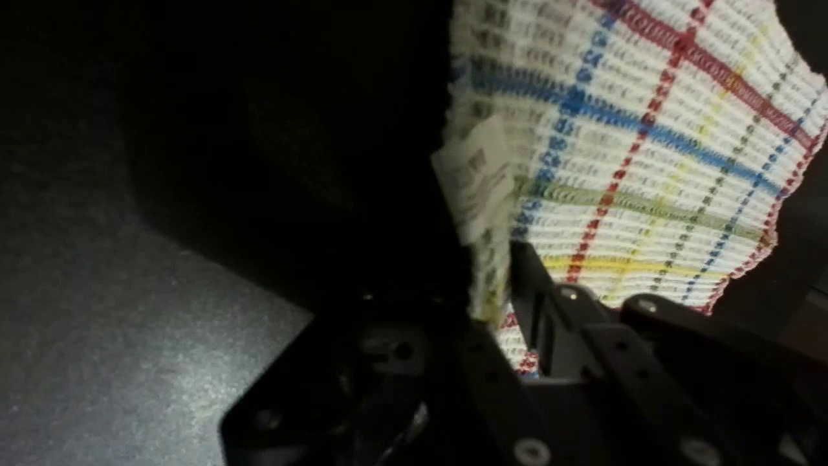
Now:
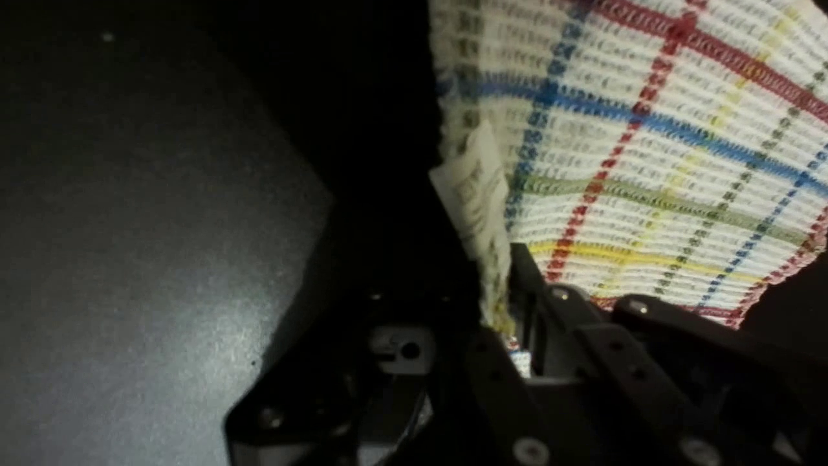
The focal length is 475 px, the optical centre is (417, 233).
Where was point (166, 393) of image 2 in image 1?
out of view
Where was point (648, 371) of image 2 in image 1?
on the gripper
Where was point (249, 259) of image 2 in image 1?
hidden
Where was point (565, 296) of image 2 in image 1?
on the gripper
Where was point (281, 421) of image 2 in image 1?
on the gripper
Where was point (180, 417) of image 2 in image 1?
out of view
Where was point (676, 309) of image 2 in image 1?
on the gripper
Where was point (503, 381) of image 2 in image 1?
on the gripper
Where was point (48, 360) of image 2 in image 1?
out of view
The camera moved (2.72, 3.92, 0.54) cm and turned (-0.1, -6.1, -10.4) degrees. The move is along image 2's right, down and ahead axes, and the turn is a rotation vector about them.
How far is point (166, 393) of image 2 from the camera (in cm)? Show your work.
Match in image 1: out of view, so can't triangulate
Depth by eye ≈ 15.9 cm
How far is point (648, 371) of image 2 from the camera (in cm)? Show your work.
Match in image 1: it moves with the camera, so can't triangulate
Depth by eye ≈ 9.1 cm
